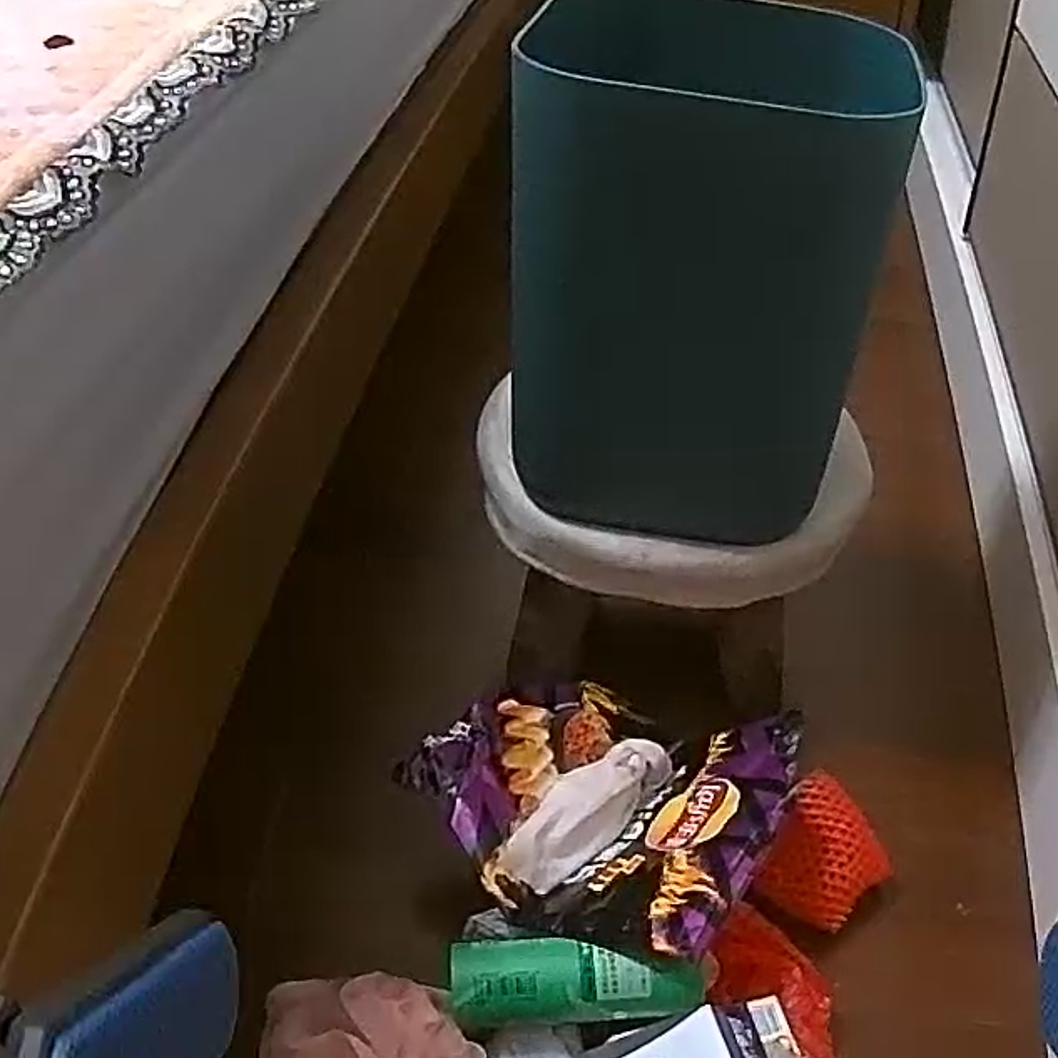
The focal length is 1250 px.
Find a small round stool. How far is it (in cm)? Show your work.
Location: (674, 565)
Opposite edges: (493, 531), (829, 566)
Size in the image = sqrt((829 - 493)^2 + (566 - 531)^2) = 338 px
Physical size ≈ 22.5 cm
Distance from the camera = focal length * physical size / size in the image = 1250 * 22.5 / 338 = 83.2 cm
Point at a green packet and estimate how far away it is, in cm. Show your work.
Location: (564, 981)
Opposite edges: (446, 982), (705, 970)
Size in the image = sqrt((705 - 446)^2 + (982 - 970)^2) = 259 px
Physical size ≈ 13.6 cm
Distance from the camera = focal length * physical size / size in the image = 1250 * 13.6 / 259 = 65.6 cm
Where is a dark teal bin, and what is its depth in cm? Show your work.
Location: (714, 263)
Opposite edges: (512, 237), (872, 291)
Size in the image = sqrt((872 - 512)^2 + (291 - 237)^2) = 364 px
Physical size ≈ 21.0 cm
Distance from the camera = focal length * physical size / size in the image = 1250 * 21.0 / 364 = 72.1 cm
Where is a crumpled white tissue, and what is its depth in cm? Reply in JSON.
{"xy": [589, 814], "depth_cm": 70.4}
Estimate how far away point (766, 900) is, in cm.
76.2
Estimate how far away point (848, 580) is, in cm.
98.8
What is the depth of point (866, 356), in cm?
119.8
